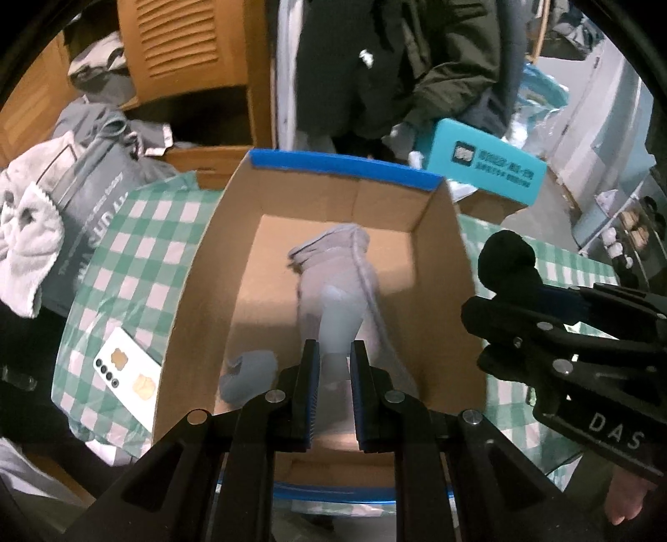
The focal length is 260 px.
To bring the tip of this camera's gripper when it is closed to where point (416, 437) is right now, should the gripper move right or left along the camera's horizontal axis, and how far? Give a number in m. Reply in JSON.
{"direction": "right", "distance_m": 0.024}

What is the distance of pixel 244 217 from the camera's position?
28.0 centimetres

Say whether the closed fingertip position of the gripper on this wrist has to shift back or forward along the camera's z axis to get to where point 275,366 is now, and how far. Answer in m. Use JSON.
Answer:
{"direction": "forward", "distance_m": 0.095}

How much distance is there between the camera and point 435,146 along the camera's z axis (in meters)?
0.450

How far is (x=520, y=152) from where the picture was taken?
0.423 meters

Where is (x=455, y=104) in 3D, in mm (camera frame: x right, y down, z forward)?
(246, -353, 377)

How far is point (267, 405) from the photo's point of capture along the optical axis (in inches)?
2.86

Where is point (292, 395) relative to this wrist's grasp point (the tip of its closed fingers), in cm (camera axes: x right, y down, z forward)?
(-1.3, 0.4, -5.0)

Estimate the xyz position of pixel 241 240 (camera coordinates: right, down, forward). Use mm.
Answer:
(-105, -47, 282)

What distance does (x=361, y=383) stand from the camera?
3.43 inches

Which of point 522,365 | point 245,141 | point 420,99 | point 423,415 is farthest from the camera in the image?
point 245,141

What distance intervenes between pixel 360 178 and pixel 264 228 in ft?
0.480

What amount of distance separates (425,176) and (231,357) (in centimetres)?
29.2

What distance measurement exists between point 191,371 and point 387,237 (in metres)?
0.285

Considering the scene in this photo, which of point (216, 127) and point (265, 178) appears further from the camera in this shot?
point (216, 127)

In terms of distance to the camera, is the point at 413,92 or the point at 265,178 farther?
the point at 413,92

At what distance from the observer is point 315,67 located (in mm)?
382

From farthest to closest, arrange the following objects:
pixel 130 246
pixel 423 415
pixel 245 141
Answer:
1. pixel 245 141
2. pixel 130 246
3. pixel 423 415

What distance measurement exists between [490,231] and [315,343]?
37.5cm

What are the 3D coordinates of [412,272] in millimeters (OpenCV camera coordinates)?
(104, -11, 319)

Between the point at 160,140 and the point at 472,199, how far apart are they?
3.175 feet

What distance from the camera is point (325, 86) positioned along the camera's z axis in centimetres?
41.2

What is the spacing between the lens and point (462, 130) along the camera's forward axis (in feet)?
1.362

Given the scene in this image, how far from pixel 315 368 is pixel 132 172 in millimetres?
554

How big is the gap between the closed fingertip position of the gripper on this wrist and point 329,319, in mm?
15

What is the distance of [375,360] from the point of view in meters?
0.233

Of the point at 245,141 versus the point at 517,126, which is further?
the point at 245,141
